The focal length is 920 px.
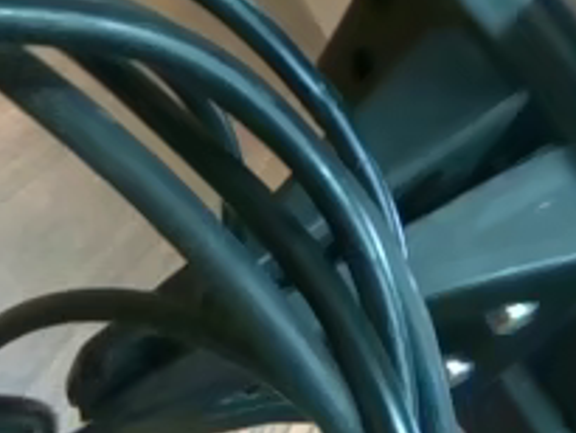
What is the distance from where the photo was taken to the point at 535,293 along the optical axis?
0.135 metres

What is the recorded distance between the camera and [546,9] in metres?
0.147

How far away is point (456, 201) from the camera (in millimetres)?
132

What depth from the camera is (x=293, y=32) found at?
0.841 meters

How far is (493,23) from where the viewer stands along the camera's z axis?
0.144 metres

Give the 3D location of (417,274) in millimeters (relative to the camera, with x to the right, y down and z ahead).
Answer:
(18, 8, 123)

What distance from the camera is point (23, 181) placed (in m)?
0.425

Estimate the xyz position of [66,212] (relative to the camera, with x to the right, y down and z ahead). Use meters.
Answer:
(-0.100, -0.003, 0.441)

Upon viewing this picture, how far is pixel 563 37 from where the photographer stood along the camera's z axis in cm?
14.5

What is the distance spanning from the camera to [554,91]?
142 mm

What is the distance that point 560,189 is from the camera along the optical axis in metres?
0.136

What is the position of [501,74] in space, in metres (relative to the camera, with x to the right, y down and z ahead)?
(0.035, -0.023, 0.143)
